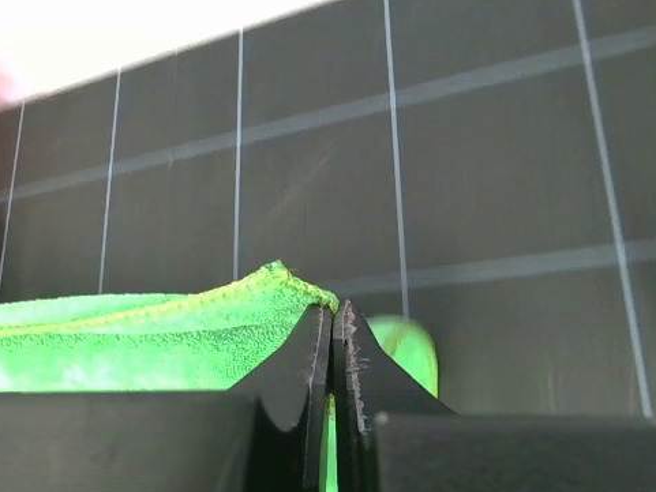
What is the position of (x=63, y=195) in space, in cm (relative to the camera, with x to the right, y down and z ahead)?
(-19.9, -3.8, 40.7)

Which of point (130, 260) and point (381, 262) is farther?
point (130, 260)

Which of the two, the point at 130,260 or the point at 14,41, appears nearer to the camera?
the point at 130,260

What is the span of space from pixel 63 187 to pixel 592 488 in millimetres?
440

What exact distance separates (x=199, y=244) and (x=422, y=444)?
316 millimetres

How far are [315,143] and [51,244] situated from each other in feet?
0.72

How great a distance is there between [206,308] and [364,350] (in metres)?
0.06

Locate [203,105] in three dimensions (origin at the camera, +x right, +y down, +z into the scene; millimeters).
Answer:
(-85, -97, 372)

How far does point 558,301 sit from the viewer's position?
249mm

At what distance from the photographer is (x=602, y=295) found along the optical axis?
24.2 cm

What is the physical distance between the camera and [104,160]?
0.40m

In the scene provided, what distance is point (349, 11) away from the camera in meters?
0.34

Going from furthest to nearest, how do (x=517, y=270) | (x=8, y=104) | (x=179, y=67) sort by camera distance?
(x=8, y=104), (x=179, y=67), (x=517, y=270)

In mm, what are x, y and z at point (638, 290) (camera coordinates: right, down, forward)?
(141, 20, 236)

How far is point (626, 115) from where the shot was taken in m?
0.26

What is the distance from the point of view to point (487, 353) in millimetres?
256

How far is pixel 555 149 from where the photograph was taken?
26.7cm

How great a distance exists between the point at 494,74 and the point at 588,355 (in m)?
0.16

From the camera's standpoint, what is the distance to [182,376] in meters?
0.17

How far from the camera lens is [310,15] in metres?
0.35

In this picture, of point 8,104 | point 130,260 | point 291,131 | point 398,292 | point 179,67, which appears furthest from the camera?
point 8,104

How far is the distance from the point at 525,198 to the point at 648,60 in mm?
90

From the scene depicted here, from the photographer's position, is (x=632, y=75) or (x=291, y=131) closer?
(x=632, y=75)
